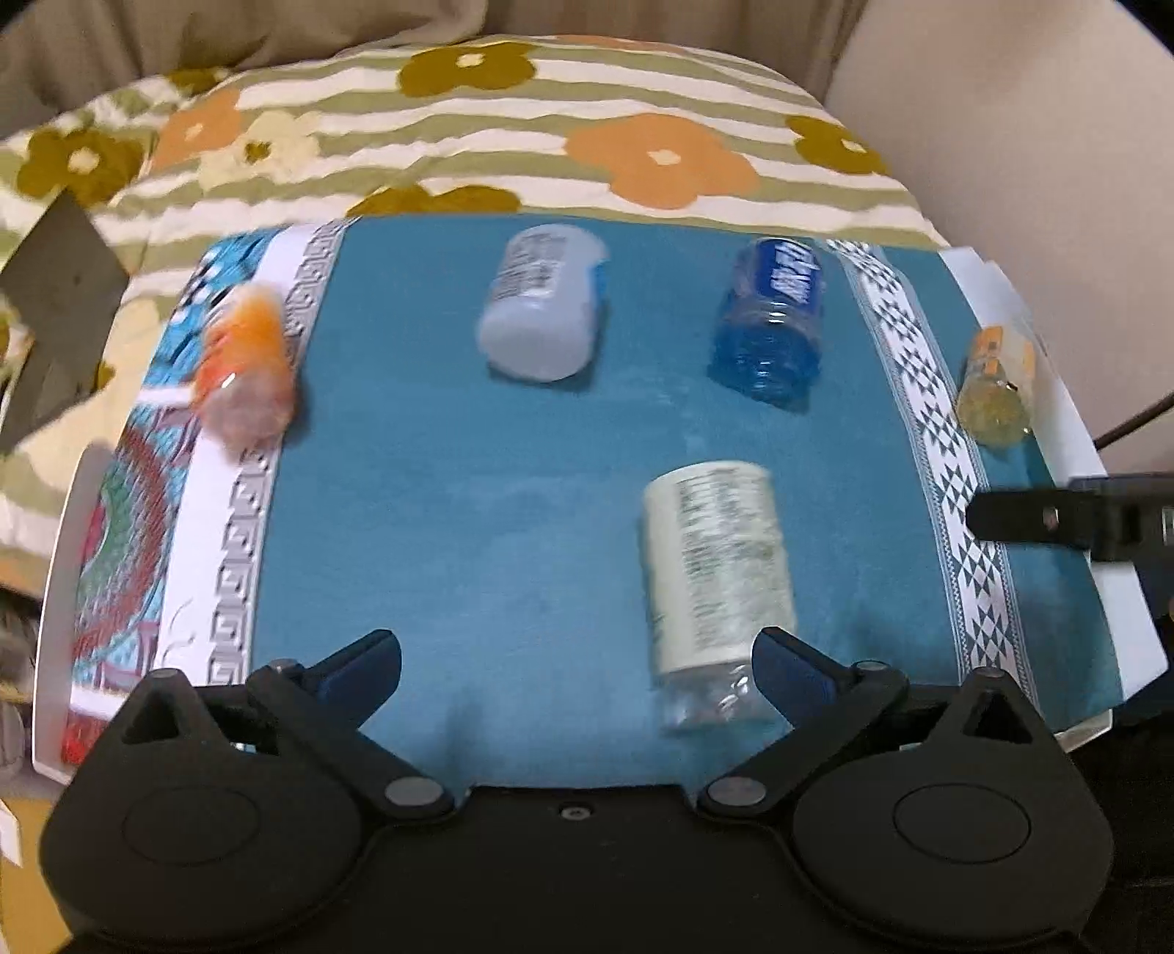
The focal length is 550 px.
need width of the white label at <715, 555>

5.7 cm

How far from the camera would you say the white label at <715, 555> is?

20.6 cm

